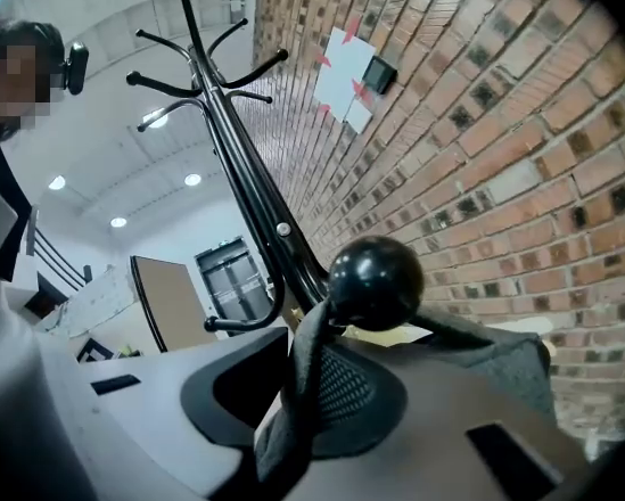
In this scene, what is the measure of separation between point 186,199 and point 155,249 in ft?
6.19

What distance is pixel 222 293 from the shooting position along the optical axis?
4695 mm

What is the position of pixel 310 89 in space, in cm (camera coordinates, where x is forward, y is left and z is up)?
(58.0, 0.0, 70.2)

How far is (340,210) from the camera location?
86.1cm

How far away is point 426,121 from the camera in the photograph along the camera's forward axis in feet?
1.07

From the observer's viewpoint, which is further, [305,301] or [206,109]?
[206,109]

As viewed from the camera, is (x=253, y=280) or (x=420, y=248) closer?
(x=420, y=248)

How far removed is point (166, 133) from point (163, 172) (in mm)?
1290

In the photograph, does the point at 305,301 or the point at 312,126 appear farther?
the point at 312,126

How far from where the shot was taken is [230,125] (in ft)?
0.54

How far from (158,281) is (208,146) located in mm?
4462

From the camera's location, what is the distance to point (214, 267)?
473.1cm

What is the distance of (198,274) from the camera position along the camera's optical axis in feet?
14.80

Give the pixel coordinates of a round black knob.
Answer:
[372,286]

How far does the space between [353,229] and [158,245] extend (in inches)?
235.05

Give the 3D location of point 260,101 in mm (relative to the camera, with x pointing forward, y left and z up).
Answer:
(1016, 385, 1130)

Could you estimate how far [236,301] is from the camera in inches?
187.41

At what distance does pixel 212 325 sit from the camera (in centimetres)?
18.2
